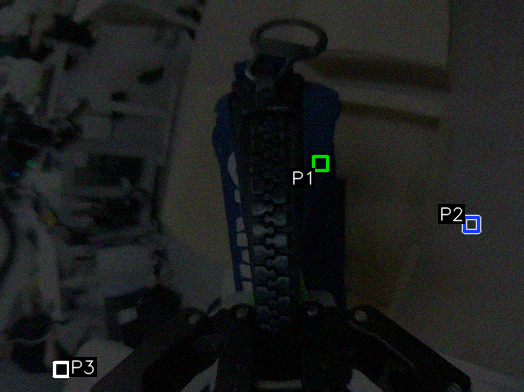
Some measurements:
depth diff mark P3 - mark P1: 1539 millimetres
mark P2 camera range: 276 millimetres
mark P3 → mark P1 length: 2572 millimetres
